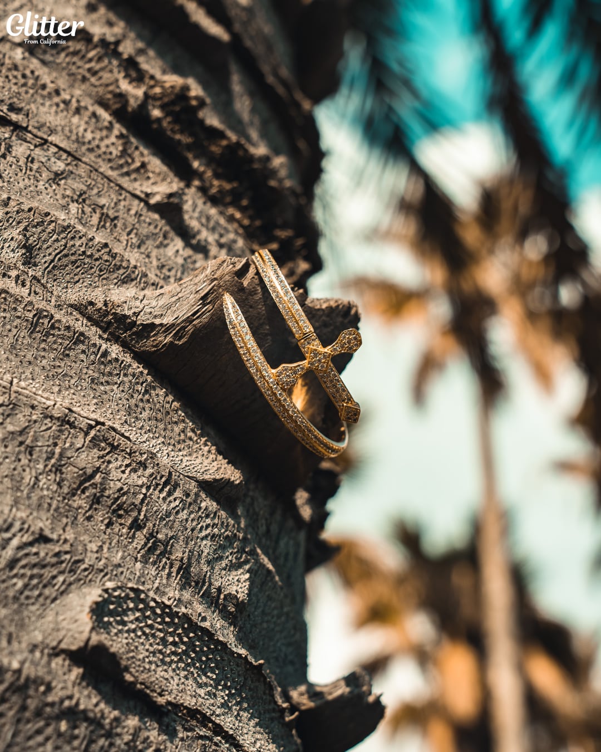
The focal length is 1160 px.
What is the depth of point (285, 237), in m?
0.42
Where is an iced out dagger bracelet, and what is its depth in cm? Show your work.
Location: (295, 371)
Edges: (253, 257), (339, 453)
Span in pixels = √((339 - 253)² + (453 - 257)²) = 214 px
Real span ≈ 6.5 cm
Distance = focal length × real span / span in pixels = 1160 × 6.5 / 214 = 35.2 cm
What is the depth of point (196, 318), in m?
0.33
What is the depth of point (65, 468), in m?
0.30
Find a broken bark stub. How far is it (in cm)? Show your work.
Location: (217, 360)
Edges: (98, 292), (330, 430)
Span in pixels = √((330 - 98)² + (430 - 292)²) = 270 px
Real span ≈ 7.9 cm
Distance = focal length × real span / span in pixels = 1160 × 7.9 / 270 = 33.9 cm
